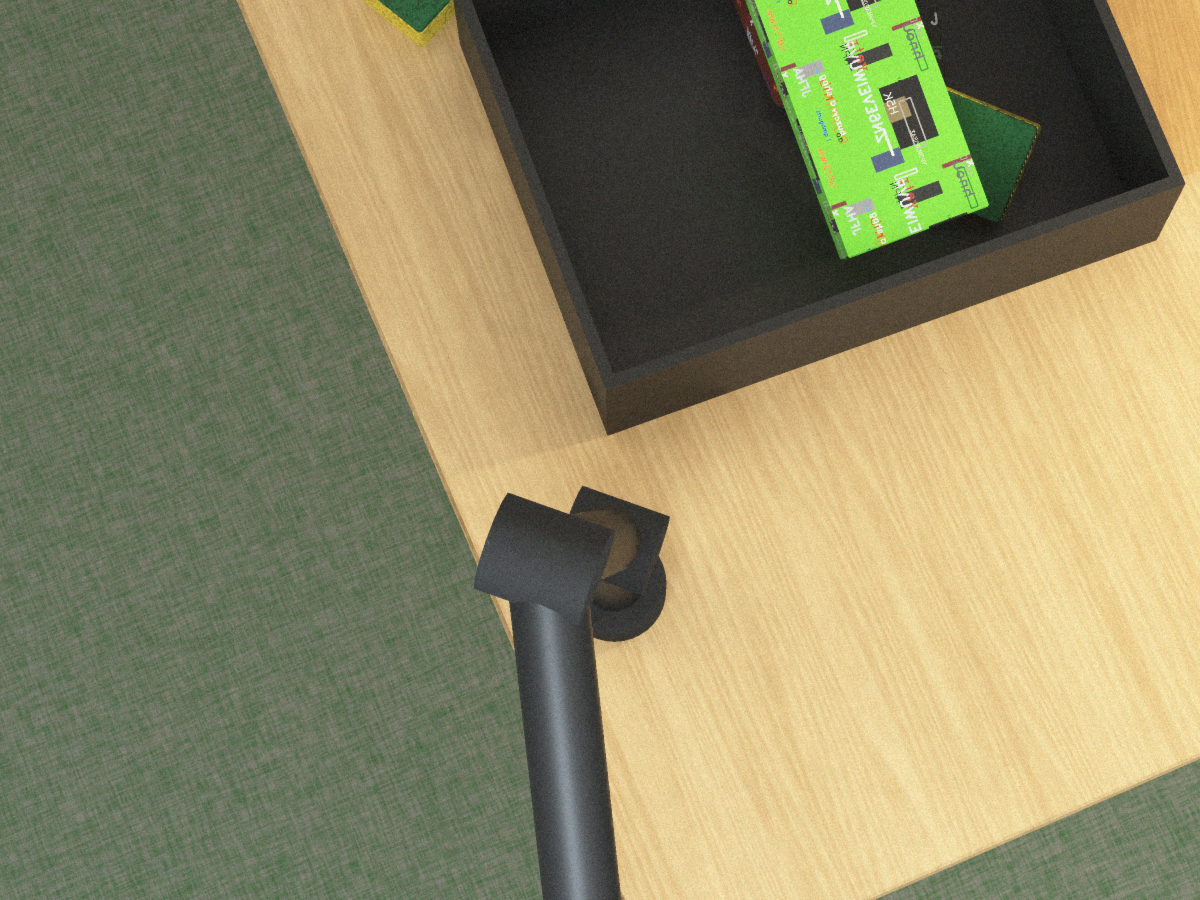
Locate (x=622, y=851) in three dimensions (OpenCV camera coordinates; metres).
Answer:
(0.015, 0.263, 2.093)

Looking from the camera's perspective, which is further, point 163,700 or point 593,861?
point 163,700

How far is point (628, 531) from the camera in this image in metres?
1.88

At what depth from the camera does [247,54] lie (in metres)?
2.90

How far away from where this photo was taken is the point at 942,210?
2.09 metres

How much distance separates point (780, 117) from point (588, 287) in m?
0.18

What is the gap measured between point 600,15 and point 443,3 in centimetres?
11.2

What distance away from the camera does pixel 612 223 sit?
219.3 centimetres

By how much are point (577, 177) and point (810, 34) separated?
210 millimetres

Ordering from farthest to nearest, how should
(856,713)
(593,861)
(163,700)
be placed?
(163,700) > (856,713) > (593,861)

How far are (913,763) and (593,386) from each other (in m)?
0.33

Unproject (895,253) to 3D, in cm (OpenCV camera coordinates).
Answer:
(20.2, -13.4, 218.6)

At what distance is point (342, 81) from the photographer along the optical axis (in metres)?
2.22

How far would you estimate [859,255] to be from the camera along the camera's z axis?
2186 millimetres

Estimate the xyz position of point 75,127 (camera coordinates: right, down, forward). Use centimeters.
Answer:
(-47.3, -29.1, 288.5)

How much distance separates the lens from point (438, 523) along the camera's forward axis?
2.79 m

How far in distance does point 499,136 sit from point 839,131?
0.24 metres

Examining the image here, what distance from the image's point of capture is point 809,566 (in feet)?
7.01

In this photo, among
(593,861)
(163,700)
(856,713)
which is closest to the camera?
(593,861)

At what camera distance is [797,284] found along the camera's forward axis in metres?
2.18

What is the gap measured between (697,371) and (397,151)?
0.940 ft

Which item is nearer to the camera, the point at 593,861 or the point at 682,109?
the point at 593,861

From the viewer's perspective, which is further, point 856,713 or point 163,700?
point 163,700
